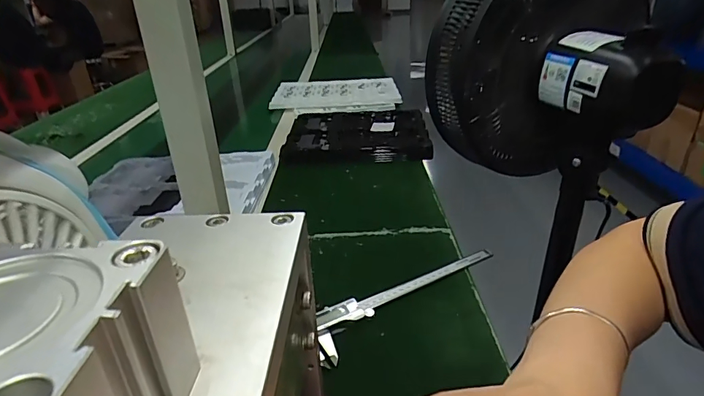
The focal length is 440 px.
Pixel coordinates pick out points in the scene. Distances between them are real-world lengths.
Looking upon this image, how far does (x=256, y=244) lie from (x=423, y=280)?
387 millimetres

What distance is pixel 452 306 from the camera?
497 mm

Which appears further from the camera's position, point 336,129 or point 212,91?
point 212,91

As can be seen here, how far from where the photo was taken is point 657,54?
19.32 inches

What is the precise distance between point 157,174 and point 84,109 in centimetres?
74.2

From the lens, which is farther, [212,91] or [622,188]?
[212,91]

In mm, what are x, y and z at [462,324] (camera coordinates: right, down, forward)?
(121, 138, 477)

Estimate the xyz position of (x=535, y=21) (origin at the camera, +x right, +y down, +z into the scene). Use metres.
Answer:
(0.256, -0.246, 0.606)

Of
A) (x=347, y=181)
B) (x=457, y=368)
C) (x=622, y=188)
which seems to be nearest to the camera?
(x=457, y=368)

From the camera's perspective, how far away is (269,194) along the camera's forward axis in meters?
0.778

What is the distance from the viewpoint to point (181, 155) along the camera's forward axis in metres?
0.484

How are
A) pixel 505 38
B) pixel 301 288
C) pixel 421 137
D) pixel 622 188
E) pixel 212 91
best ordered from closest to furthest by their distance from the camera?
1. pixel 301 288
2. pixel 505 38
3. pixel 421 137
4. pixel 622 188
5. pixel 212 91

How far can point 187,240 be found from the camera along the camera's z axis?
0.186 m

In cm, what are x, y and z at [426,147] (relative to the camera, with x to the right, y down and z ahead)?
(14.9, -10.1, 87.7)

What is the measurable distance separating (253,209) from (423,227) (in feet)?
0.900

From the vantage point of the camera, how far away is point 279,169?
88.2cm

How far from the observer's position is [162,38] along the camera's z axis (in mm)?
420

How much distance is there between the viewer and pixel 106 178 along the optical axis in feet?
2.720

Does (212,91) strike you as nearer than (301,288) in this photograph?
No

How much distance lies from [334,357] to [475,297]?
7.33 inches

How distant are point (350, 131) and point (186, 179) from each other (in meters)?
0.555

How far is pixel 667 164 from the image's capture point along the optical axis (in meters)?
1.926

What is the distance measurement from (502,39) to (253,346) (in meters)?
0.600
